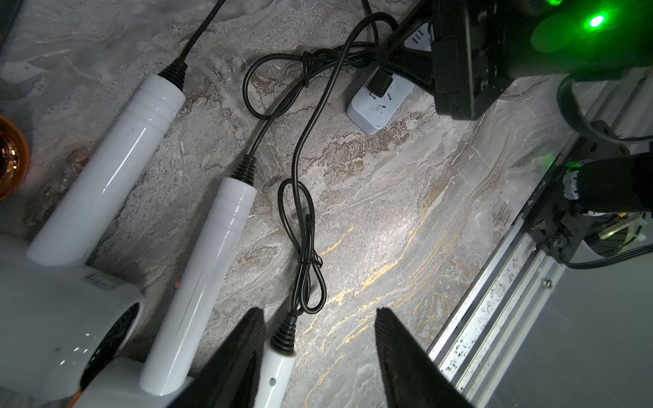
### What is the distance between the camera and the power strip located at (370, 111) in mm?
241 mm

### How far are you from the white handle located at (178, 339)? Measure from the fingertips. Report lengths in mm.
156 mm

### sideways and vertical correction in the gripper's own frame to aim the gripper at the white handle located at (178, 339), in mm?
left: 115 mm, then down: 93 mm

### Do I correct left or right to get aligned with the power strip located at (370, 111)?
right

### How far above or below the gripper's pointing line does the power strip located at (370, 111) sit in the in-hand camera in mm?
up: 50 mm

